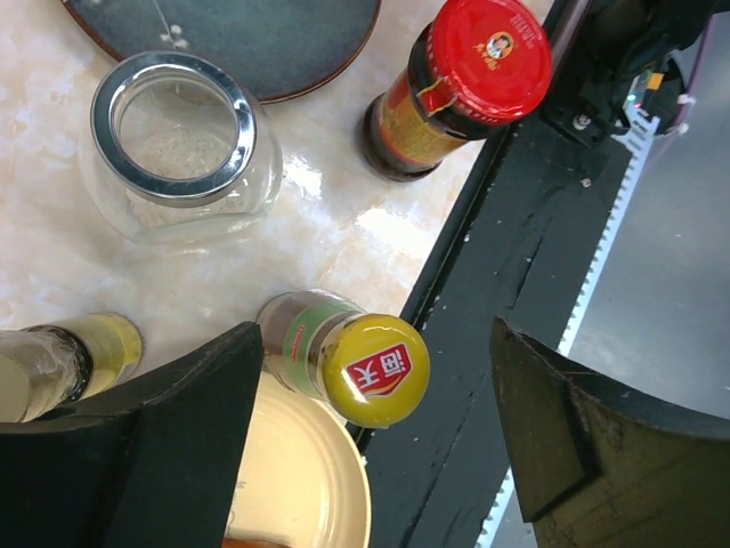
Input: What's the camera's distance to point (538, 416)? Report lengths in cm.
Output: 10.1 cm or so.
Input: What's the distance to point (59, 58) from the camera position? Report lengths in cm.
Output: I'd estimate 27.4 cm.
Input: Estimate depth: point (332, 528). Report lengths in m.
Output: It's 0.298 m away.
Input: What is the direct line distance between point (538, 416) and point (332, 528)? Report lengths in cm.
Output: Around 24.9 cm, point to point.
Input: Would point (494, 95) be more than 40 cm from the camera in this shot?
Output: No.
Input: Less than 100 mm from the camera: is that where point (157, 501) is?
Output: Yes.
